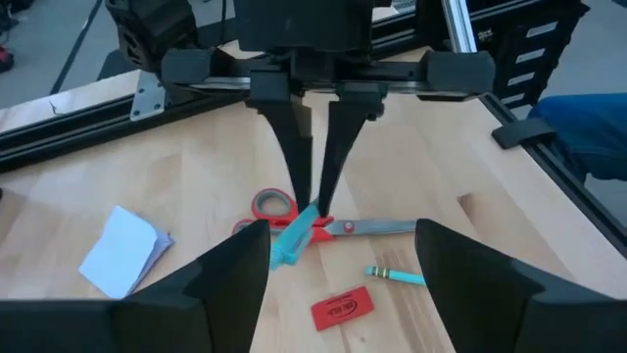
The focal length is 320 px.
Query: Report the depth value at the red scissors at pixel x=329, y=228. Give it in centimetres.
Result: 30.1 centimetres
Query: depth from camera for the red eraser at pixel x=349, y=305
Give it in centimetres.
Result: 25.7 centimetres
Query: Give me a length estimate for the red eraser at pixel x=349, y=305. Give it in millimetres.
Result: 49 millimetres
